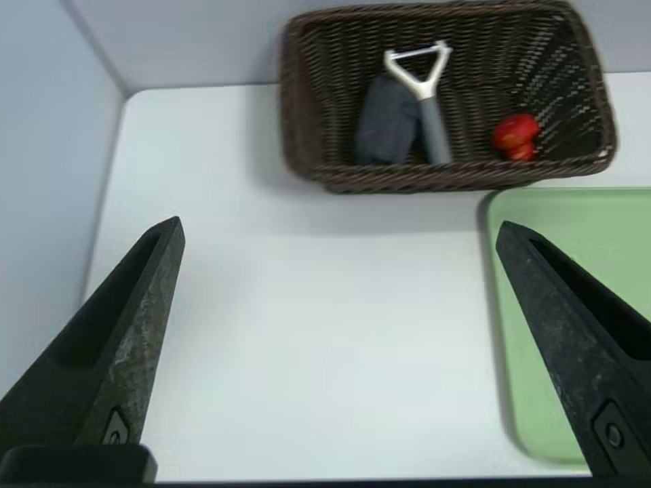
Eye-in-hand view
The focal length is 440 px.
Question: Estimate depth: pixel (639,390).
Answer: 7.2 cm

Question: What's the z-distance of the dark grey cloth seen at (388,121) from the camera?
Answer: 44.2 cm

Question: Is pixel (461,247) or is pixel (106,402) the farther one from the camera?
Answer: Pixel (461,247)

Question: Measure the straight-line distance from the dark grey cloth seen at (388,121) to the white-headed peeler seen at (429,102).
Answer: 5.1 cm

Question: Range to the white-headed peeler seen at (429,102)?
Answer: 45.4 cm

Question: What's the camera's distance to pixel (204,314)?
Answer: 44.7 cm

